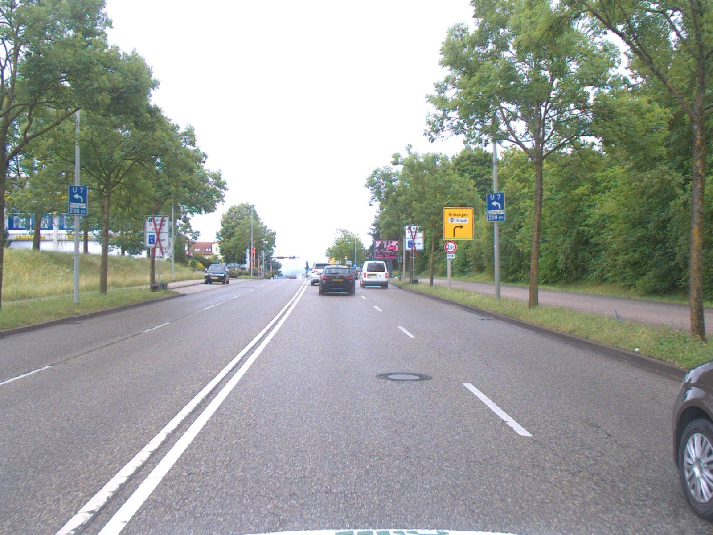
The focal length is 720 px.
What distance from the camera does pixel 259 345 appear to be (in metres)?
13.5

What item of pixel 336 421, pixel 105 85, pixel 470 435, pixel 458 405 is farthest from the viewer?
pixel 105 85

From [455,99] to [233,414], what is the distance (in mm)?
16651

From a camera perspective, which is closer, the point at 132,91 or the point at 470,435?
the point at 470,435

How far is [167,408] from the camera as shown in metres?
7.61

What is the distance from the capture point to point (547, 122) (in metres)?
23.4

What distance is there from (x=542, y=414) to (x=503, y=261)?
147ft

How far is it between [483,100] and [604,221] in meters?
19.0

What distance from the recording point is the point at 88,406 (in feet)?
26.5

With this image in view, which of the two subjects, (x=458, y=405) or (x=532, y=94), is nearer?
(x=458, y=405)

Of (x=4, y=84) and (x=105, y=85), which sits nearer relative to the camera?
(x=105, y=85)

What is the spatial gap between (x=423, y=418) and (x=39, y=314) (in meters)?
16.8

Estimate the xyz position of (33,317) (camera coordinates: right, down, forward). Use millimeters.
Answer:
(-9081, 1334, 20219)

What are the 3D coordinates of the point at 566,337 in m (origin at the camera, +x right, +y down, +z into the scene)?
(4.57, 1.46, 15.67)

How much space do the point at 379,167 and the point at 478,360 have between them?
40.4 meters

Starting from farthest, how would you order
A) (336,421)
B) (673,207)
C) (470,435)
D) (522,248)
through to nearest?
(522,248)
(673,207)
(336,421)
(470,435)

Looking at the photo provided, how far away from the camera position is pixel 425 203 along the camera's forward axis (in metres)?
39.6

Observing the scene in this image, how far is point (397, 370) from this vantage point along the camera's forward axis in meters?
10.5

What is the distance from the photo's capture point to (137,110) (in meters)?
20.1

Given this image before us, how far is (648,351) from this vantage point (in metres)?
12.0

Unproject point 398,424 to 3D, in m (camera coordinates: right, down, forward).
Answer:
(0.41, 1.47, 7.05)

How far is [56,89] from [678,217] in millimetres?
20145

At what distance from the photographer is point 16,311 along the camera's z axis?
2029 centimetres
